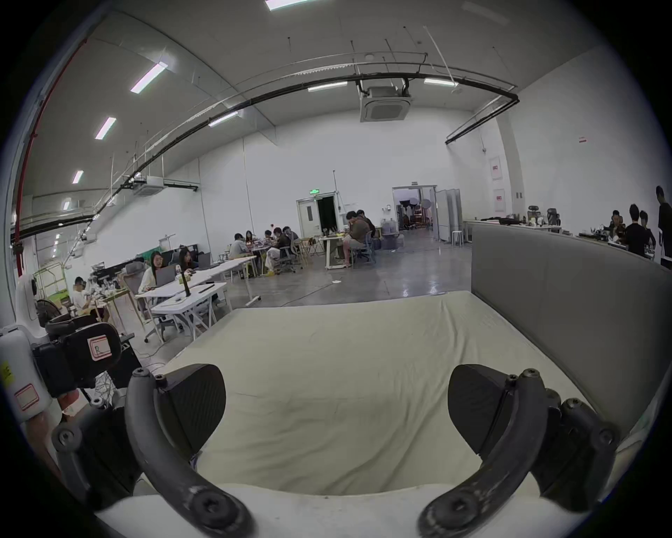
Between the spot at (x=286, y=342) and the spot at (x=358, y=373), which is further from where the shot was taken?
Answer:
spot at (x=286, y=342)
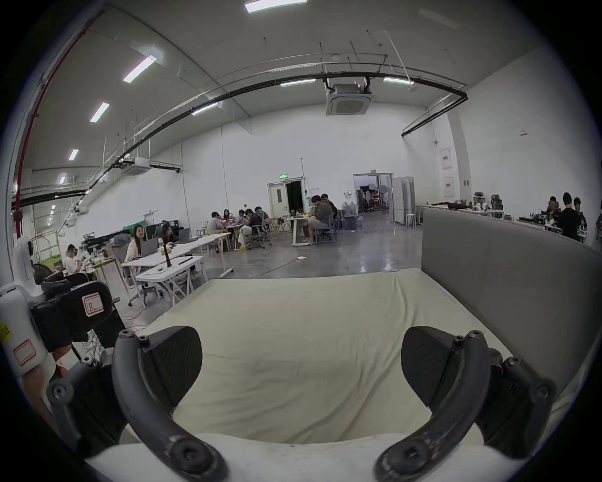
Between the spot at (x=285, y=330) and the spot at (x=255, y=365), which is further from where the shot was taken?
Answer:
spot at (x=285, y=330)
